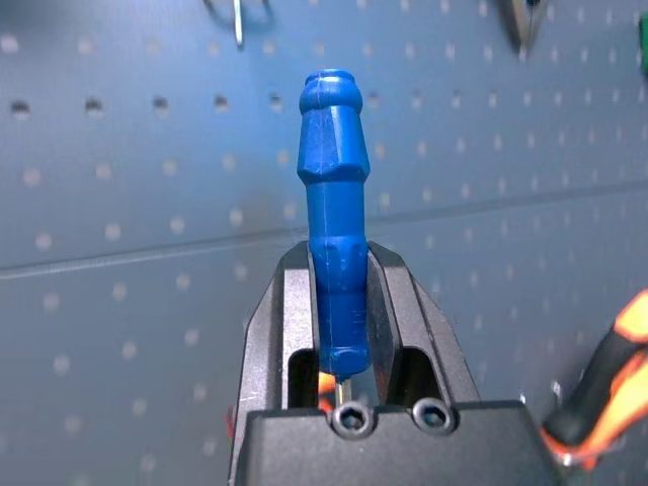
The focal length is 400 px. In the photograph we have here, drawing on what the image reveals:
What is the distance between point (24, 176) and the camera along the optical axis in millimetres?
155

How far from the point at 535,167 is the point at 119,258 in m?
0.221

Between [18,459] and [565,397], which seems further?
[565,397]

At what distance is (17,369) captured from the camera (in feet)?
0.512

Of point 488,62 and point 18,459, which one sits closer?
point 18,459

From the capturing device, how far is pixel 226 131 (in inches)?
6.94

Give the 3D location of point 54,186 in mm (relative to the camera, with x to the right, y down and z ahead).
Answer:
(-107, -23, 158)

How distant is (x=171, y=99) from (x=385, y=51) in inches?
4.18

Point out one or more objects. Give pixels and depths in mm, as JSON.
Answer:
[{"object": "blue screwdriver", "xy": [332, 214], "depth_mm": 166}]

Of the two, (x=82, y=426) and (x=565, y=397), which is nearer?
(x=82, y=426)

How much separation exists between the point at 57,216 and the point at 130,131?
0.045 metres

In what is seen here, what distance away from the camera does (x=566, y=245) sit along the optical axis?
0.242 m

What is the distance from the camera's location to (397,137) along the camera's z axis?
20.1 centimetres

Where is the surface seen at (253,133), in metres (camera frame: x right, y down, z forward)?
(-0.032, -0.051, 0.180)

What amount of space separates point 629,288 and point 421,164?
0.180 metres

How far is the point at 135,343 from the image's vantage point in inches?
6.60

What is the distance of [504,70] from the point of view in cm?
22.5

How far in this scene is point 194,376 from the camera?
175mm
